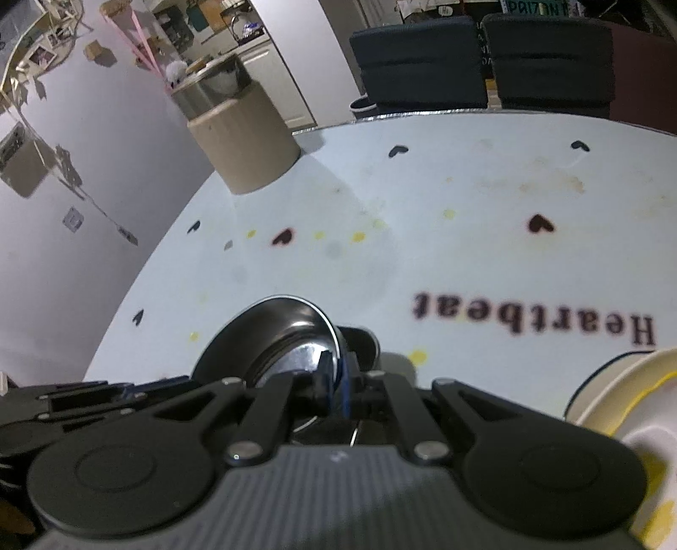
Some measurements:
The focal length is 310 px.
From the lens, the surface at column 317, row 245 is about 35.7 cm away.
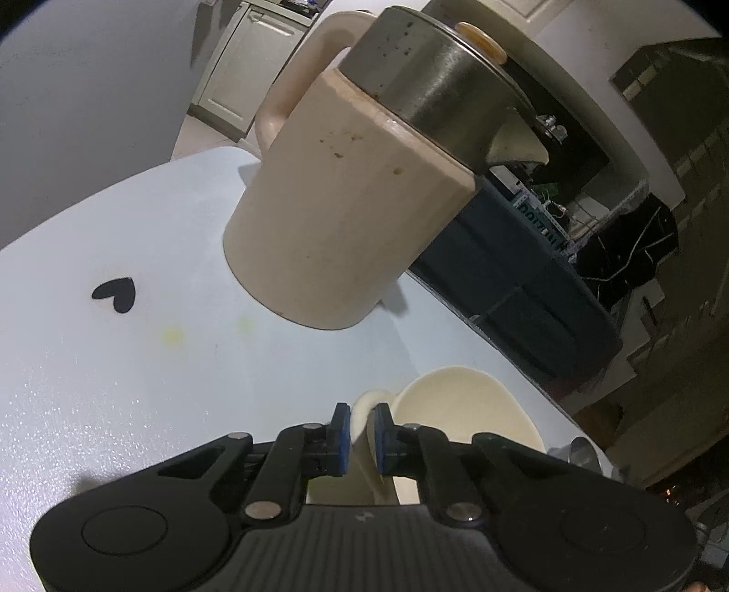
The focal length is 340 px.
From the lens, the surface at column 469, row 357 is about 39.3 cm away.
